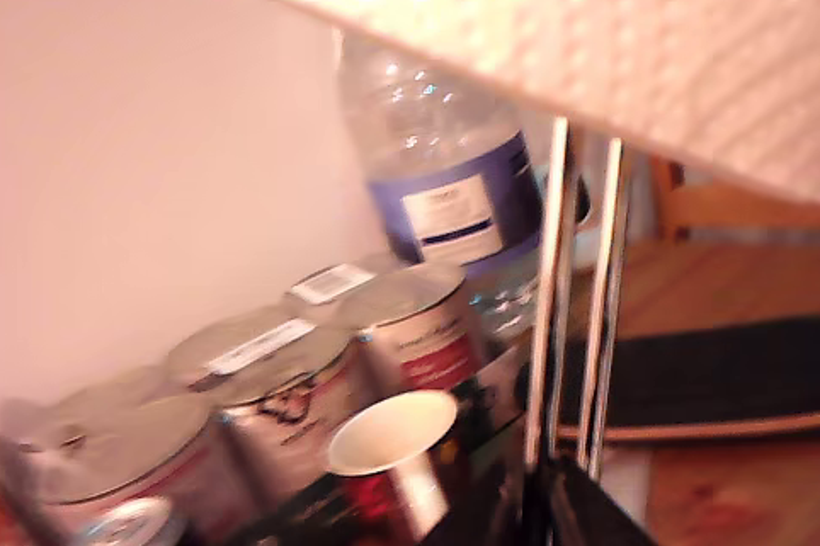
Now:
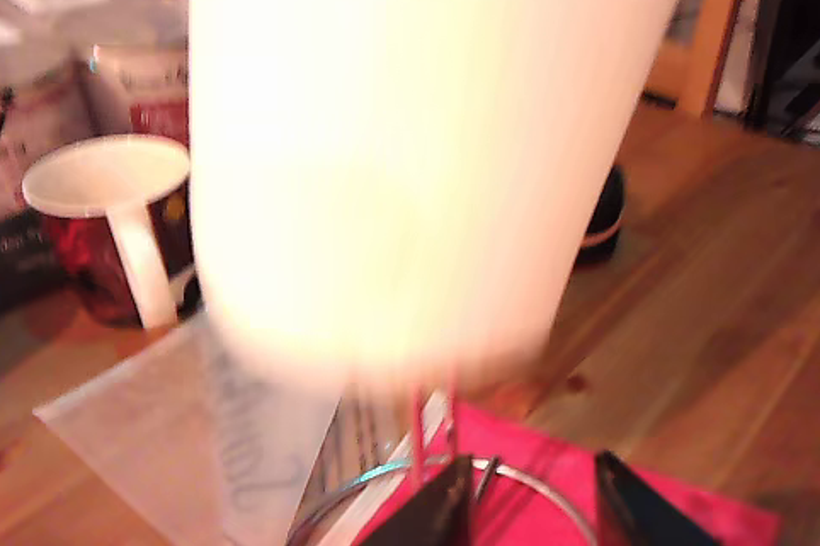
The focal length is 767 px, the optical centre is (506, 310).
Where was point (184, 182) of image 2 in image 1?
[453, 424]
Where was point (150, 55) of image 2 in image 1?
[412, 318]
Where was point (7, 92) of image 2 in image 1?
[309, 377]
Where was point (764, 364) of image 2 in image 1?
out of view
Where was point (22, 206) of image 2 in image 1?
[328, 470]
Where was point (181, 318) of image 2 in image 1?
out of view
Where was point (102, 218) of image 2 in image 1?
[392, 470]
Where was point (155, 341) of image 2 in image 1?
out of view
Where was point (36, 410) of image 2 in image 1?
out of view
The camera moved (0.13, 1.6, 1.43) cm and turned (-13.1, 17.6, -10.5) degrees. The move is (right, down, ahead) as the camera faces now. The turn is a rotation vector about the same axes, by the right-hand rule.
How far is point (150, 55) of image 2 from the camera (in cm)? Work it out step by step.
Same point in image 1: (412, 318)
Lens distortion: small
With the camera's turn undone = (412, 318) rotated by (13.1, -17.6, 10.5) degrees = (166, 89)
Disparity in y = 89 - 55 = 34 px
Pixels from centre = 89 - 310 = -221 px
Depth = (focal length * move down - pixels from centre * move ahead) / disparity = (767 * 1.6 - (-221) * 1.43) / 34 = (1227.2 - (-316.03)) / 34 = 1543.23 / 34 = 45.4 cm
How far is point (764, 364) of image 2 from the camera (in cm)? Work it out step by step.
Same point in image 1: out of view, so can't triangulate
Depth: about 41.8 cm
